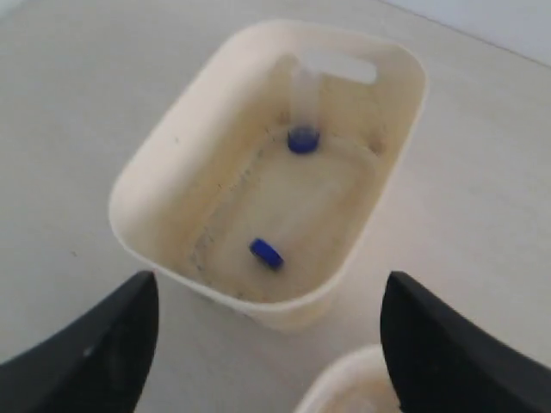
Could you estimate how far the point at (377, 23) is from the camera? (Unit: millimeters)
That's 560 millimeters.
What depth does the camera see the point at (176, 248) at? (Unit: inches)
That's 15.6 inches.
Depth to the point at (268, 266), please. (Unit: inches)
About 15.7 inches.
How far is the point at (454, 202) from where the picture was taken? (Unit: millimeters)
418 millimeters, roughly.
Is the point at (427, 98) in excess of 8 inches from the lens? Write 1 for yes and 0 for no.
1
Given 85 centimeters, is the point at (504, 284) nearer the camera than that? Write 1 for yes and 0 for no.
1
